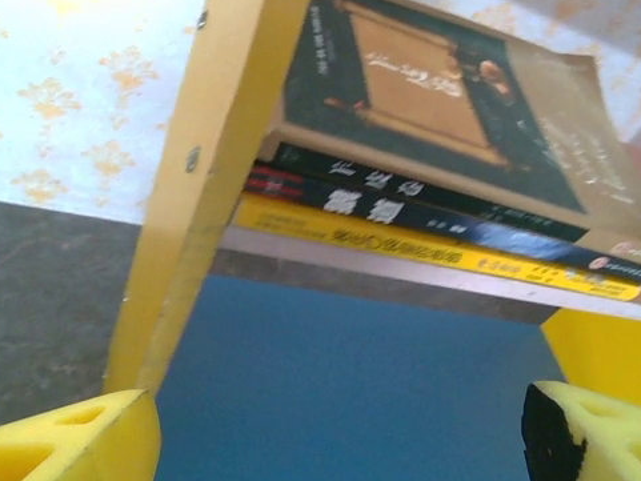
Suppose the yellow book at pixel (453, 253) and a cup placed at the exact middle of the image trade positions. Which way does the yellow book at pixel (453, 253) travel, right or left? Left.
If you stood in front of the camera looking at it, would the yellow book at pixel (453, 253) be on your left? Yes.
